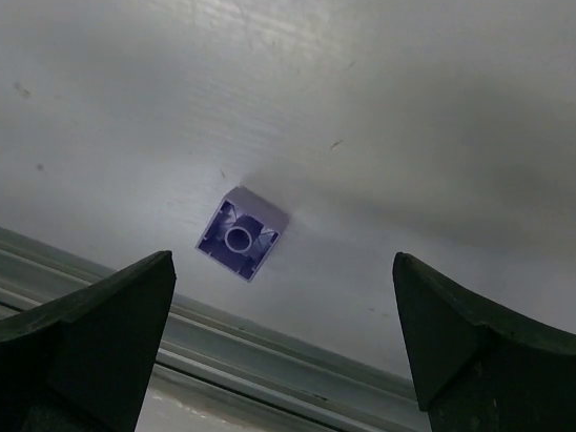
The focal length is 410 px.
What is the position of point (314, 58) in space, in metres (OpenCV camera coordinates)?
(0.012, -0.073, 0.188)

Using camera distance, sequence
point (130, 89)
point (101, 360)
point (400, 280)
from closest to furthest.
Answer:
point (101, 360) → point (400, 280) → point (130, 89)

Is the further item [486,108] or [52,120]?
[52,120]

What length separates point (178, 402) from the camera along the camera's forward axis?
26.3 centimetres

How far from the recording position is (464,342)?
0.09 metres

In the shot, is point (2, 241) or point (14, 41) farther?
point (2, 241)

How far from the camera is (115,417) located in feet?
0.35

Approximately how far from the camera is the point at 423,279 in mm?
115

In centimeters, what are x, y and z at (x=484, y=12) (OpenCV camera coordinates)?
(8.3, -8.6, 17.0)

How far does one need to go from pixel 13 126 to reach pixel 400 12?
0.21 m

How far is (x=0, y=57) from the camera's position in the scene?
0.717 ft

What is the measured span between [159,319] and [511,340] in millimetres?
105

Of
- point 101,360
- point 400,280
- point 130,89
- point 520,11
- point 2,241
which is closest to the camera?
point 101,360

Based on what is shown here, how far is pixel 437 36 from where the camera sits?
176 mm

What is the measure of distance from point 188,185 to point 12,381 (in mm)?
158

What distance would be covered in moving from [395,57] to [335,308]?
0.13 meters

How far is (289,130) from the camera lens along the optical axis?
201mm

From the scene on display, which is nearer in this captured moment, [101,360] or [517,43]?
[101,360]

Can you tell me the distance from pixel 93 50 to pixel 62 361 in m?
0.18

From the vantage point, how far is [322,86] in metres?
0.19

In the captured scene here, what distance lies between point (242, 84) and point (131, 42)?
5.9 cm

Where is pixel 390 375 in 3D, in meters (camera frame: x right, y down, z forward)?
(0.058, 0.091, 0.233)

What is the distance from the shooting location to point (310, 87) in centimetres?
19.3
